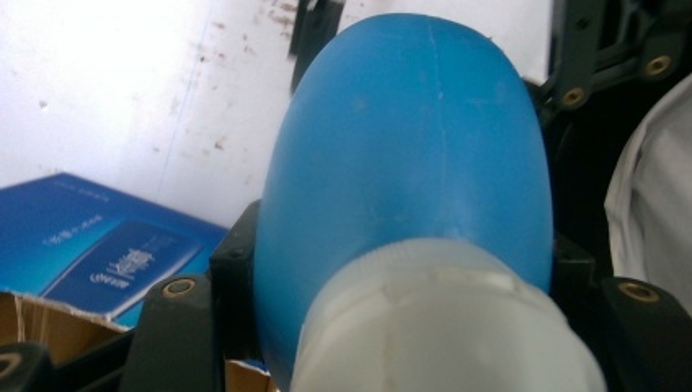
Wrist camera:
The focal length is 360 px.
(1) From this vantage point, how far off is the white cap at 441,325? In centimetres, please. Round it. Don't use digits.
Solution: five centimetres
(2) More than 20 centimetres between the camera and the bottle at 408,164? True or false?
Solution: false
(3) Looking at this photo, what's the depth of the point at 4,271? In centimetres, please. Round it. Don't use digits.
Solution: twenty centimetres
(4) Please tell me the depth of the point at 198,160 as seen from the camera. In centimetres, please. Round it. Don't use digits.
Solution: thirty-three centimetres
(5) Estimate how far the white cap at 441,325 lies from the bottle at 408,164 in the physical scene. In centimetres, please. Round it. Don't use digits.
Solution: three centimetres
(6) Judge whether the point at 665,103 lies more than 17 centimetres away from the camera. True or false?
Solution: true
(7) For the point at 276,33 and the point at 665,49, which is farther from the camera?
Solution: the point at 276,33
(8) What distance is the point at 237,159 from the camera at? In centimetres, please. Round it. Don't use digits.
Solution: thirty-four centimetres
